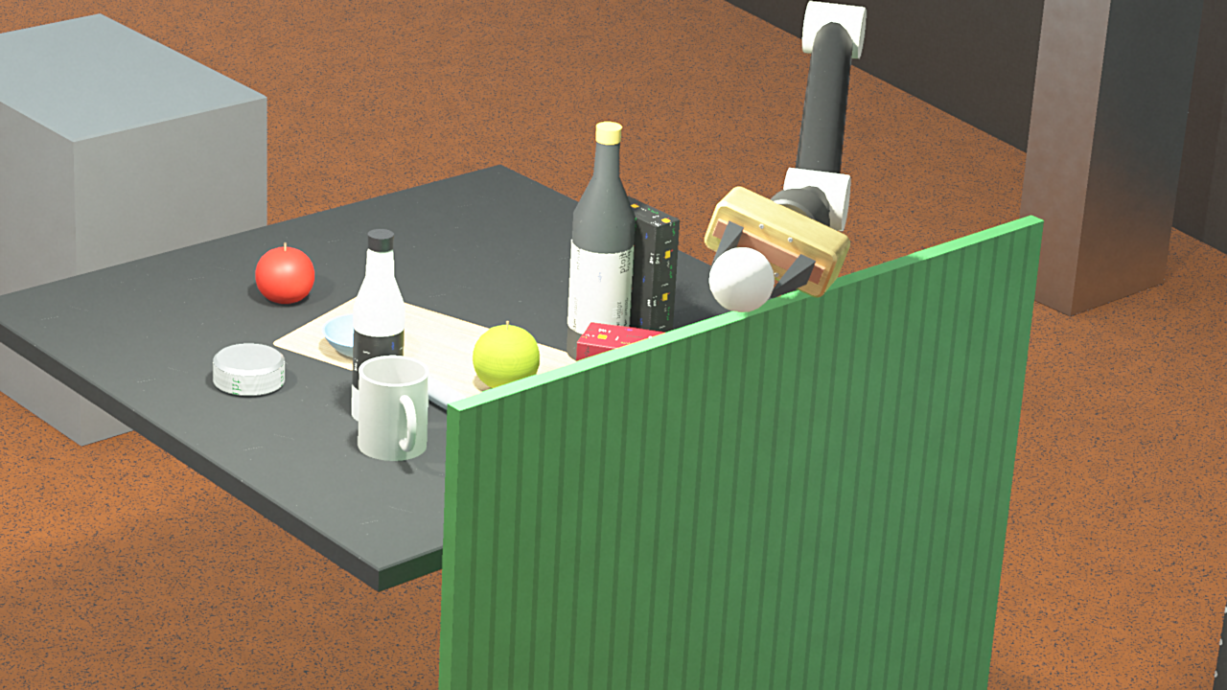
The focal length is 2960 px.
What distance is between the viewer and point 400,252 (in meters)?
3.95

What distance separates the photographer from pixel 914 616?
361.4 centimetres

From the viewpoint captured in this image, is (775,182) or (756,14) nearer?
(775,182)

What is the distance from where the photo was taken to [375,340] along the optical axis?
11.271 feet

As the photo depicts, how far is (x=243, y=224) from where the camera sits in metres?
5.33

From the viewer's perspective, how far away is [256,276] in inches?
148.20

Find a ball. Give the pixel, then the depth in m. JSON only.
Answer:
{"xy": [742, 280], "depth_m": 3.042}

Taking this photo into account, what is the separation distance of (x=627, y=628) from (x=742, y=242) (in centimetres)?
44.8

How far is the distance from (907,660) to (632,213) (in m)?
0.65

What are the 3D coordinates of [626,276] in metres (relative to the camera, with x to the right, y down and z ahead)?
(0.016, -0.084, 3.628)

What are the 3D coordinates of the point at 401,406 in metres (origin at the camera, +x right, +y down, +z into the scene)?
(-0.242, 0.070, 3.373)

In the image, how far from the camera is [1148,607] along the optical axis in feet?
16.19

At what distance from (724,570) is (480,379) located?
42.6 centimetres

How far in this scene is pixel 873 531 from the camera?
11.478ft

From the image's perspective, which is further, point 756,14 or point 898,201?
point 756,14

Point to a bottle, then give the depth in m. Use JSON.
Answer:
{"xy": [601, 244], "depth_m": 3.593}

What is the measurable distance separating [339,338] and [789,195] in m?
0.72

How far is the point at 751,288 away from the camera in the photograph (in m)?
3.04

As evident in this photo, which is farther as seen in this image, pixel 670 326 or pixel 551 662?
pixel 670 326
